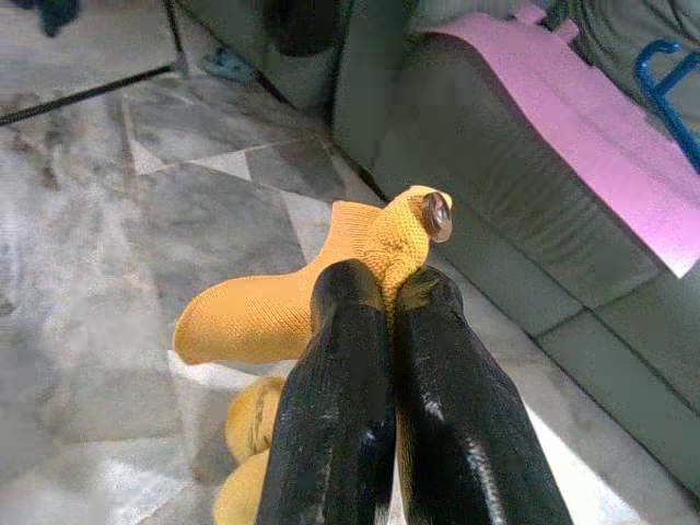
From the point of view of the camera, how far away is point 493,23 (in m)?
0.817

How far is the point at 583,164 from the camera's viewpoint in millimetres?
696

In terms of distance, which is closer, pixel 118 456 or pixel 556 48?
pixel 118 456

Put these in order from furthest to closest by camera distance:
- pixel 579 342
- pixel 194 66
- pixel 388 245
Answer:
1. pixel 194 66
2. pixel 579 342
3. pixel 388 245

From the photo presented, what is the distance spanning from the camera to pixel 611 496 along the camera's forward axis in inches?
33.85

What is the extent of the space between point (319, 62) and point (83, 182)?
1.884 ft

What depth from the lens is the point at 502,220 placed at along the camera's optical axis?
2.703 feet

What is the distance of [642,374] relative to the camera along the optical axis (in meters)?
0.803

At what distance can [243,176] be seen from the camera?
1.034 metres

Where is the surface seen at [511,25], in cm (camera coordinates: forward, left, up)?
(86.8, -31.3, 47.2)

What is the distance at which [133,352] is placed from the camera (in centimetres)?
75.0

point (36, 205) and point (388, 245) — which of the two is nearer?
point (388, 245)

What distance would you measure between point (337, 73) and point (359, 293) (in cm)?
105.2

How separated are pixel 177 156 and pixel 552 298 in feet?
2.817

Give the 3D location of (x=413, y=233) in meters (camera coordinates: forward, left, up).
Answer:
(0.093, -0.013, 0.006)

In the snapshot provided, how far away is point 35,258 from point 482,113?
0.828 m

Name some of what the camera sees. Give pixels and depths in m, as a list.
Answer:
- yellow fabric (287, 307): 0.121 m

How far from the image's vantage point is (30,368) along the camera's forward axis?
69.5 cm
